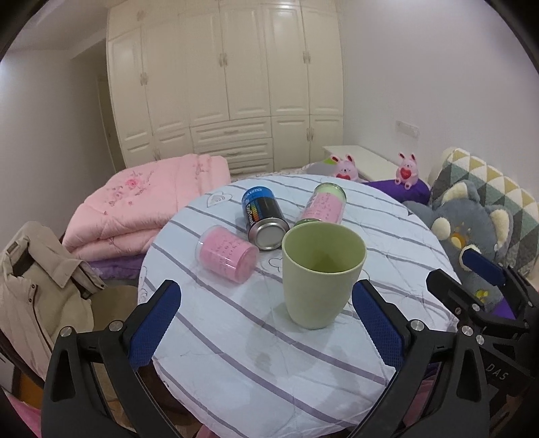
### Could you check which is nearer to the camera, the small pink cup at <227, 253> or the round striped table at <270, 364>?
round striped table

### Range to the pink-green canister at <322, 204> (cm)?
31.2

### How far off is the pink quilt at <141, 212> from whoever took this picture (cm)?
78.9

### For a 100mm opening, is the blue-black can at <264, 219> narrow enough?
Yep.

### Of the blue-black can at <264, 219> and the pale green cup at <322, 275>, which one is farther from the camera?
blue-black can

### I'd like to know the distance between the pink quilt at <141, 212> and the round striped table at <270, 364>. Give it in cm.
83.6

